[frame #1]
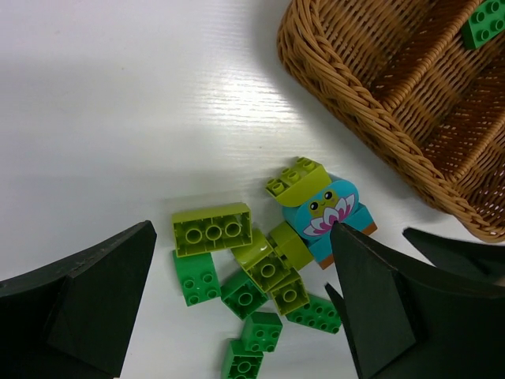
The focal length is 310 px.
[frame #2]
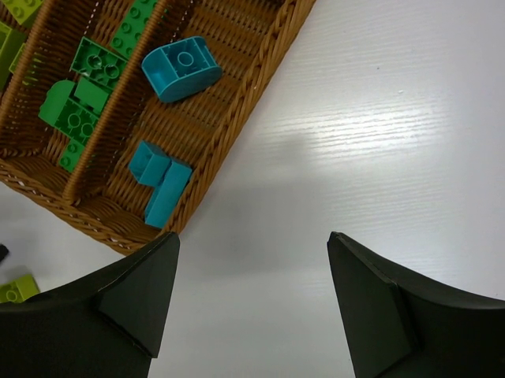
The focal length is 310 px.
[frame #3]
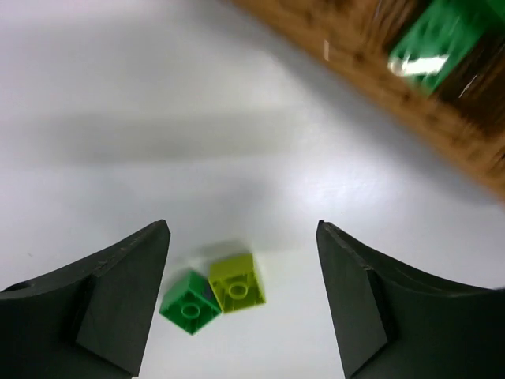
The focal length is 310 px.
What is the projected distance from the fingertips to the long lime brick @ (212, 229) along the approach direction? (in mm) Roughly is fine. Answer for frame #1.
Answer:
approximately 61 millimeters
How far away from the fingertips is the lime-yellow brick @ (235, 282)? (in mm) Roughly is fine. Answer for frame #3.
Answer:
approximately 70 millimeters
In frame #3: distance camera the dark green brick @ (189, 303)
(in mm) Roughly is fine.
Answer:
approximately 210 millimeters
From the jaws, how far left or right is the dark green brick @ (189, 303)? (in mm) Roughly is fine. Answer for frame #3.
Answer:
38 millimeters left
